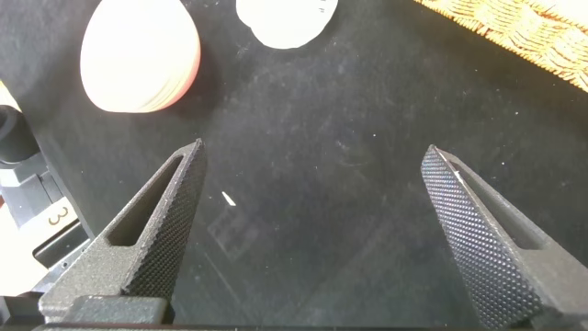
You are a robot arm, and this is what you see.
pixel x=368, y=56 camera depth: 27.9 cm
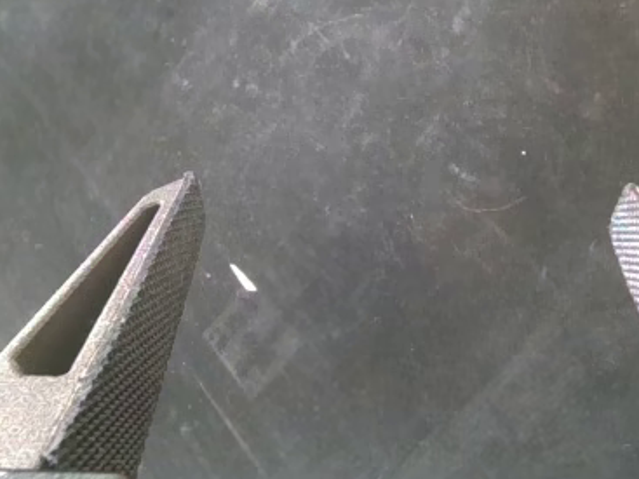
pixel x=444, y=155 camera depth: 27.3 cm
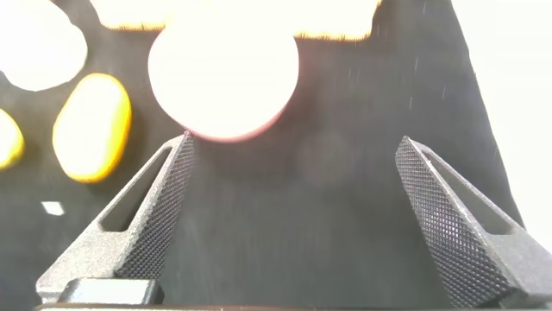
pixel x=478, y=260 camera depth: 7.5 cm
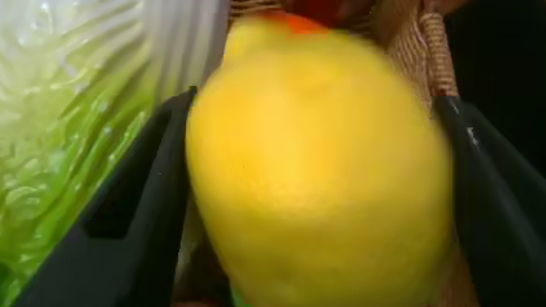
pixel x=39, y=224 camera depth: 13.3 cm
